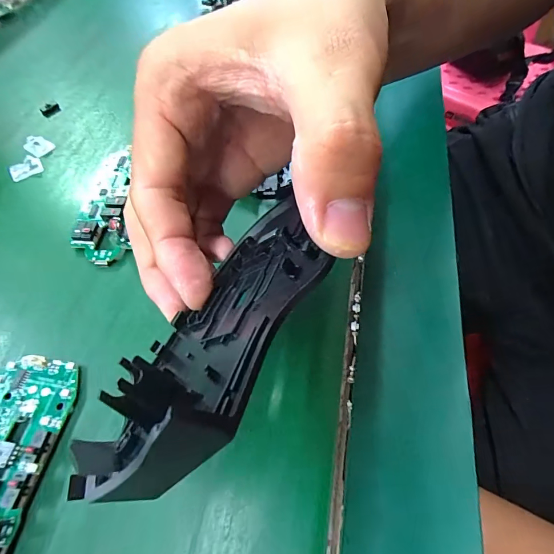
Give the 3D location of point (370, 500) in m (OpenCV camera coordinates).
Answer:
(0.038, 0.091, 0.149)

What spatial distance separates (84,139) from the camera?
0.937ft

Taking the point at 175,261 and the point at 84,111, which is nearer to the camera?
the point at 175,261

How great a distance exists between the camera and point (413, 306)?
19.2 cm

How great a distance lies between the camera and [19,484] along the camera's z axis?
0.148m

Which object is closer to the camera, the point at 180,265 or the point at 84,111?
the point at 180,265

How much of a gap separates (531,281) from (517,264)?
2.1 centimetres

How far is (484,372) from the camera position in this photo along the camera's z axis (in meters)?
0.368

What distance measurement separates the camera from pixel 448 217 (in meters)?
0.207

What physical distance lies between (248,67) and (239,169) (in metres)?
0.058

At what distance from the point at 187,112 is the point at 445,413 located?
16.1 cm

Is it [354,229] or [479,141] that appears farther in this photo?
[479,141]

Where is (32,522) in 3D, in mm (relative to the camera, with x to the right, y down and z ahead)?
(-102, 102, 152)

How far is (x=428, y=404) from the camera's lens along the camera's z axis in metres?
0.165

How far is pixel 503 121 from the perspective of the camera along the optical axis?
386 millimetres

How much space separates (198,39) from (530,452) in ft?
1.305

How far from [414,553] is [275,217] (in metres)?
0.141

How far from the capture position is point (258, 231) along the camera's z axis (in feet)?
0.535

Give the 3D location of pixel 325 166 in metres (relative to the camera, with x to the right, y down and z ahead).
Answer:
(0.012, -0.027, 0.089)

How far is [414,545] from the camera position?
0.136 metres

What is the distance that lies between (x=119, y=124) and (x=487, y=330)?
0.394 m

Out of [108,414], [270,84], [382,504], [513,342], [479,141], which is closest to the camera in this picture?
[270,84]

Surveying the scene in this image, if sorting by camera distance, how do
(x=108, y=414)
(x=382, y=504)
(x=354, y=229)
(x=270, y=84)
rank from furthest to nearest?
(x=108, y=414), (x=382, y=504), (x=270, y=84), (x=354, y=229)
